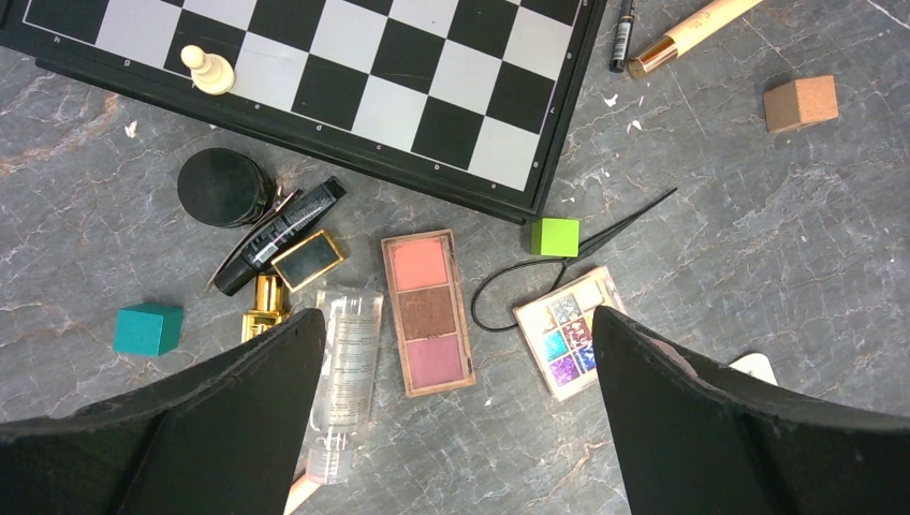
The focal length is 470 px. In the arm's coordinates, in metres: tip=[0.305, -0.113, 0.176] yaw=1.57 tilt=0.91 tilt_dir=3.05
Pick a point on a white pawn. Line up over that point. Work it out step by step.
White pawn: pixel (209, 67)
Where the gripper would land: (430, 292)
Gap right in the picture ~ -0.118 m
Gap up in the picture ~ 0.121 m
Picture right, in the arm's axes = (cos(yaw), sin(yaw)) = (cos(1.57), sin(1.57)) = (0.001, 1.000)
Picture up, in the arm's axes = (-sin(yaw), cos(yaw)) = (-1.000, 0.001)
Move = gap right * picture right + gap up * picture up = -0.118 * (0.001, 1.000) + 0.121 * (-1.000, 0.001) = (-0.121, -0.118) m
New position = tip + move = (0.305, -0.113) + (-0.121, -0.118) = (0.184, -0.231) m
Length of the move = sqrt((-0.121)**2 + (-0.118)**2) = 0.169 m
Lined up before the move (within 0.02 m)? 0.169 >= 0.02, so no
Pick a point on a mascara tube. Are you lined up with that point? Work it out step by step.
Mascara tube: pixel (292, 224)
Where the gripper would land: (430, 292)
Gap right in the picture ~ -0.085 m
Gap up in the picture ~ 0.042 m
Picture right, in the arm's axes = (cos(yaw), sin(yaw)) = (cos(1.57), sin(1.57)) = (0.001, 1.000)
Picture up, in the arm's axes = (-sin(yaw), cos(yaw)) = (-1.000, 0.001)
Move = gap right * picture right + gap up * picture up = -0.085 * (0.001, 1.000) + 0.042 * (-1.000, 0.001) = (-0.042, -0.085) m
New position = tip + move = (0.305, -0.113) + (-0.042, -0.085) = (0.263, -0.198) m
Length of the move = sqrt((-0.042)**2 + (-0.085)**2) = 0.095 m
Lined up (within 0.02 m)? 0.095 >= 0.02, so no
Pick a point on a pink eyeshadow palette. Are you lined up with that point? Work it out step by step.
Pink eyeshadow palette: pixel (419, 254)
Where the gripper would land: (430, 292)
Gap right in the picture ~ -0.008 m
Gap up in the picture ~ 0.025 m
Picture right, in the arm's axes = (cos(yaw), sin(yaw)) = (cos(1.57), sin(1.57)) = (0.001, 1.000)
Picture up, in the arm's axes = (-sin(yaw), cos(yaw)) = (-1.000, 0.001)
Move = gap right * picture right + gap up * picture up = -0.008 * (0.001, 1.000) + 0.025 * (-1.000, 0.001) = (-0.025, -0.008) m
New position = tip + move = (0.305, -0.113) + (-0.025, -0.008) = (0.280, -0.121) m
Length of the move = sqrt((-0.025)**2 + (-0.008)**2) = 0.026 m
Lined up (within 0.02 m)? 0.026 >= 0.02, so no
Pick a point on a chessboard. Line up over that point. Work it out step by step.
Chessboard: pixel (419, 90)
Where the gripper would land: (430, 292)
Gap right in the picture ~ -0.009 m
Gap up in the picture ~ 0.120 m
Picture right, in the arm's axes = (cos(yaw), sin(yaw)) = (cos(1.57), sin(1.57)) = (0.001, 1.000)
Picture up, in the arm's axes = (-sin(yaw), cos(yaw)) = (-1.000, 0.001)
Move = gap right * picture right + gap up * picture up = -0.009 * (0.001, 1.000) + 0.120 * (-1.000, 0.001) = (-0.120, -0.009) m
New position = tip + move = (0.305, -0.113) + (-0.120, -0.009) = (0.185, -0.122) m
Length of the move = sqrt((-0.120)**2 + (-0.009)**2) = 0.120 m
Lined up before the move (within 0.02 m)? 0.120 >= 0.02, so no
